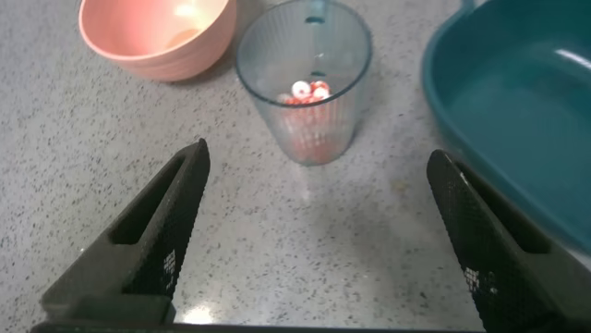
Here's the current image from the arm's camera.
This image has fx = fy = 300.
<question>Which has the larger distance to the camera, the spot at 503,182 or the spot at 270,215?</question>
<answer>the spot at 270,215</answer>
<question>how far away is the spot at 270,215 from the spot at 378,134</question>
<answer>approx. 121 millimeters</answer>
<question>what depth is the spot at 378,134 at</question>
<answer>approx. 272 millimeters</answer>
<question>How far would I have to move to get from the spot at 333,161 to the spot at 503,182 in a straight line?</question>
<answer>approx. 130 millimeters</answer>
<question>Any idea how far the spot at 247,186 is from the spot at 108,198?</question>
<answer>approx. 137 millimeters</answer>
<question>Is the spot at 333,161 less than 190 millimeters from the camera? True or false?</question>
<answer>false</answer>
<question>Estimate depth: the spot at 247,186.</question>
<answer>approx. 271 millimeters</answer>
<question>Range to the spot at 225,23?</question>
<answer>approx. 265 millimeters</answer>
